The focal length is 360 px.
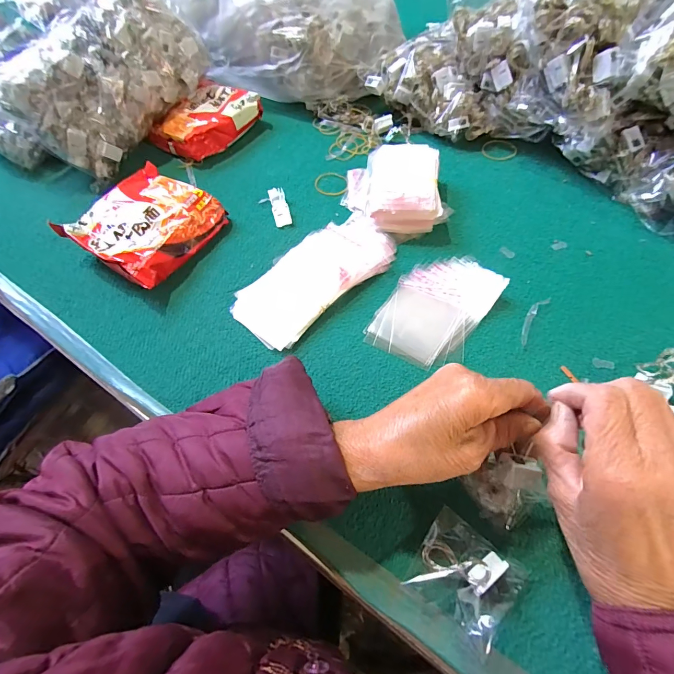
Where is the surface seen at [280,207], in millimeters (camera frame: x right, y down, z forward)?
(-71, -163, 447)

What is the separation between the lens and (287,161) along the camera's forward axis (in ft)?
1.638

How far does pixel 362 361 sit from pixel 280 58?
46.6 centimetres

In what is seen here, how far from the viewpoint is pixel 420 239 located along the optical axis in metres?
0.412

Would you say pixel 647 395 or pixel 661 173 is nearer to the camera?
pixel 647 395

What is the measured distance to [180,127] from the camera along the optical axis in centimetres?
49.2

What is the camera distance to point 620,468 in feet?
0.572

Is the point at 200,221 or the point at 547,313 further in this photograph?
the point at 200,221

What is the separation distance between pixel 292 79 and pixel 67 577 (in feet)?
1.967

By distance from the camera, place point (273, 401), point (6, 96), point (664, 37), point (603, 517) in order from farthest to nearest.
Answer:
point (6, 96) > point (664, 37) > point (273, 401) > point (603, 517)

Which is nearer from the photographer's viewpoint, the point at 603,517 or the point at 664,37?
the point at 603,517

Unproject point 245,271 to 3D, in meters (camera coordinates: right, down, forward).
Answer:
(-0.105, -0.074, 0.407)

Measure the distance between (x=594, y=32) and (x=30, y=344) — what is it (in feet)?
2.858

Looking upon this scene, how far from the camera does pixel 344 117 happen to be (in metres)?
0.525

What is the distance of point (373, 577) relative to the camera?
0.834 feet

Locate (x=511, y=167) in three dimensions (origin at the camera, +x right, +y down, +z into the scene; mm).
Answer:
(230, -223, 468)

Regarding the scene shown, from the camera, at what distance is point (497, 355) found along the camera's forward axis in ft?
1.097

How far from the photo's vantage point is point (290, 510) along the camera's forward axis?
0.221 meters

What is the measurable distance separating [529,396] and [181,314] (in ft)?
1.086

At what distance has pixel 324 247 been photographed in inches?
15.34

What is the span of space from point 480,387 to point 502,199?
331 mm

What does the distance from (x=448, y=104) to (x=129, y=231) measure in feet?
1.395

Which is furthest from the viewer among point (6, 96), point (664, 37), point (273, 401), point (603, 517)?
point (6, 96)
